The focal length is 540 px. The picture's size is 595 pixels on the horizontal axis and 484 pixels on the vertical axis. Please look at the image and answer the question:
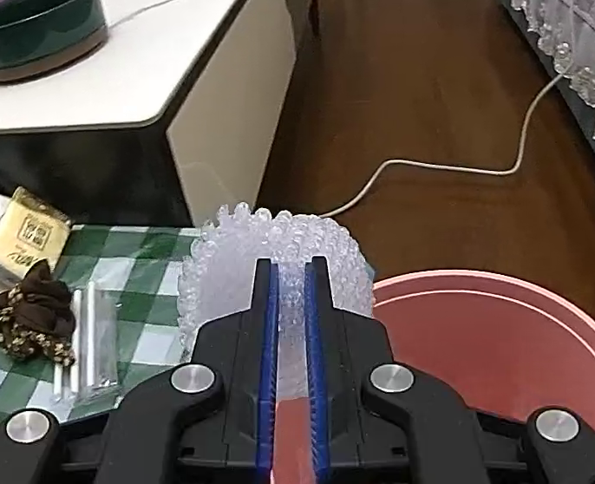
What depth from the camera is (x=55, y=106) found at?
37.9cm

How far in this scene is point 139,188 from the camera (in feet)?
1.28

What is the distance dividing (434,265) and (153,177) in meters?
0.50

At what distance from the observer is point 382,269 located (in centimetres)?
77.2

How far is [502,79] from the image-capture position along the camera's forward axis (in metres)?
1.14

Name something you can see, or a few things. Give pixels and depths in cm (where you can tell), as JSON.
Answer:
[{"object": "dark wooden floor", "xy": [412, 65], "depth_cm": 124.2}, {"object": "pink bin", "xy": [507, 360], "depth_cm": 40.3}, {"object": "dark green round bowl", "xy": [36, 30], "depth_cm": 40.2}, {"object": "white cable", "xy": [428, 166]}]

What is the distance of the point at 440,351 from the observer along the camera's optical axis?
1.384 ft

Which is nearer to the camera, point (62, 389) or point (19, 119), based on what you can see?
point (62, 389)

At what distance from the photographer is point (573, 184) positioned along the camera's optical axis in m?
0.84

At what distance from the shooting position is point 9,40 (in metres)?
0.40

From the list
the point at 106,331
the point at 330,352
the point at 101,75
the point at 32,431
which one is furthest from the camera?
the point at 101,75

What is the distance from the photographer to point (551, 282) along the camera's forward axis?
702 mm

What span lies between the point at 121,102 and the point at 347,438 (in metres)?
0.35

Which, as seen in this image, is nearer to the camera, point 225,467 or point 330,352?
point 225,467

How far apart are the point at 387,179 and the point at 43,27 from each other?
2.133 feet

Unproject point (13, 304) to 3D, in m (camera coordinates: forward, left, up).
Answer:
(0.327, 0.192, -0.049)

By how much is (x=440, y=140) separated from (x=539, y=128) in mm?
214

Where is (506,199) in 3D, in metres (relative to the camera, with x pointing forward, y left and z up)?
(0.839, -0.349, 0.061)
